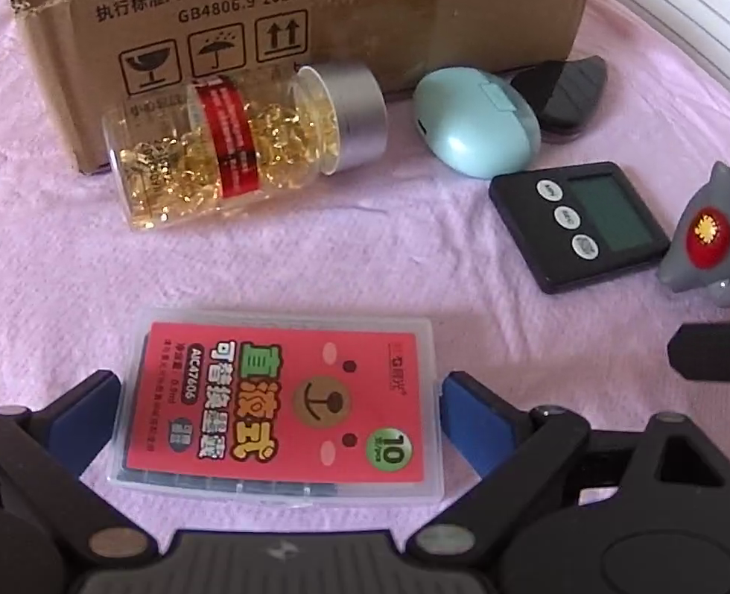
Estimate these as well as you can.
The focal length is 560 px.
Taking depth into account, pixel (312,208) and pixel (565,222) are 3.7 inches apart.
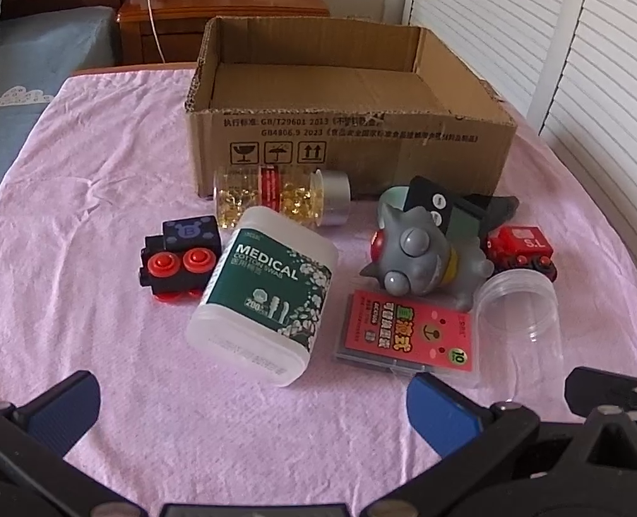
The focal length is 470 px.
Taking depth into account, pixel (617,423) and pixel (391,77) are 20.0 inches apart.
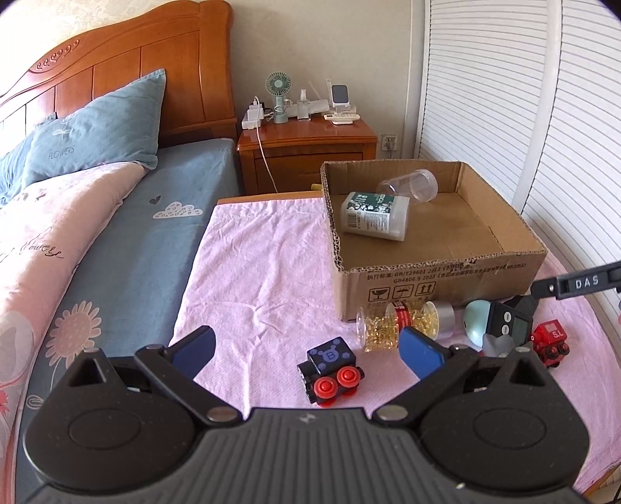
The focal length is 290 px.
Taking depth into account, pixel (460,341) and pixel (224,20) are 47.5 inches apart.
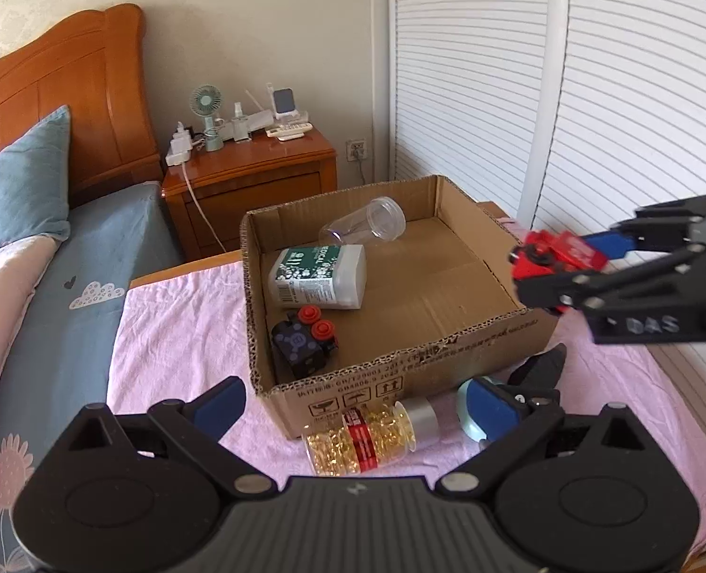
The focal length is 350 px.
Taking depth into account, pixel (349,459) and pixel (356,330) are 5.1 inches apart.
